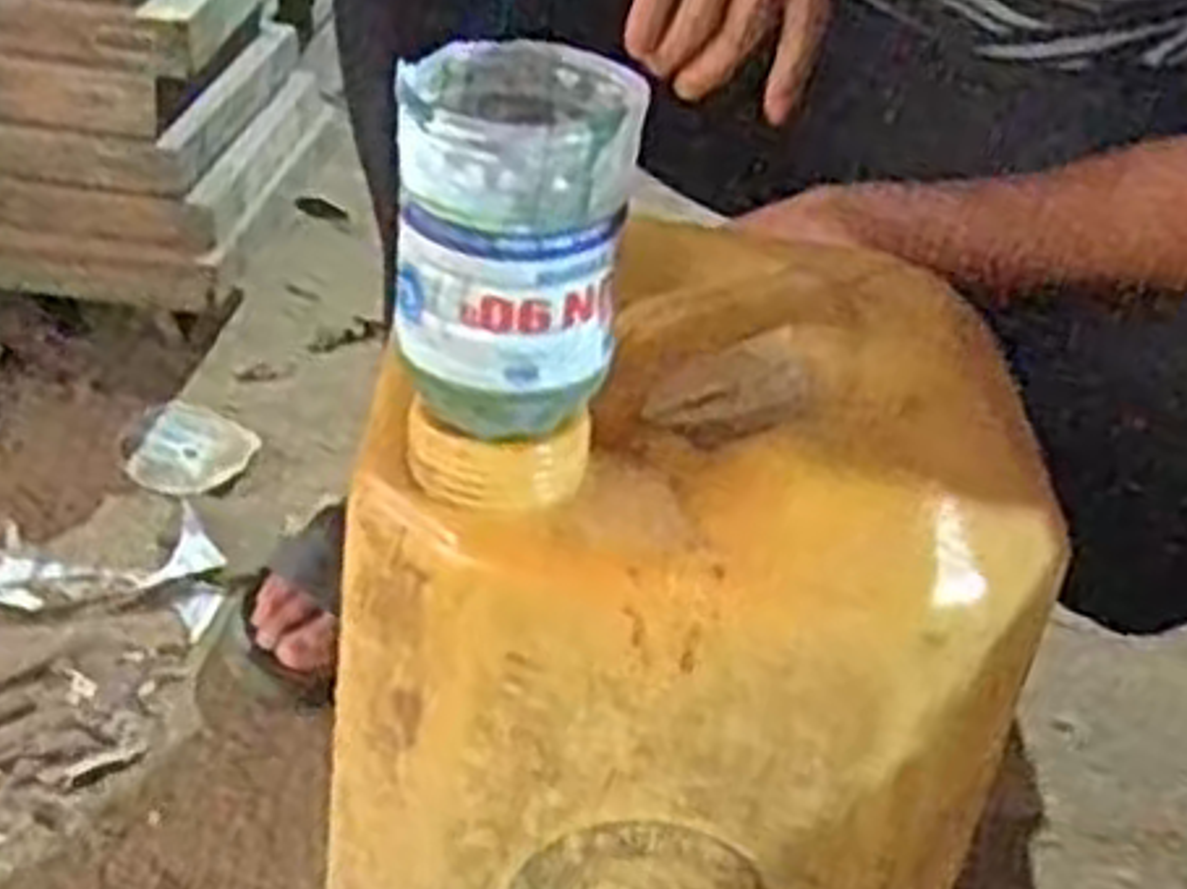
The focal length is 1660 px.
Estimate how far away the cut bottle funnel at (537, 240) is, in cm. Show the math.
Opposite edges: (524, 38), (514, 441)
Physical span ≈ 12.9 cm
Span in pixels = √((524 − 514)² + (441 − 38)²) = 403 px
Depth = focal length × physical span ÷ span in pixels = 1660 × 12.9 ÷ 403 = 53.1 cm
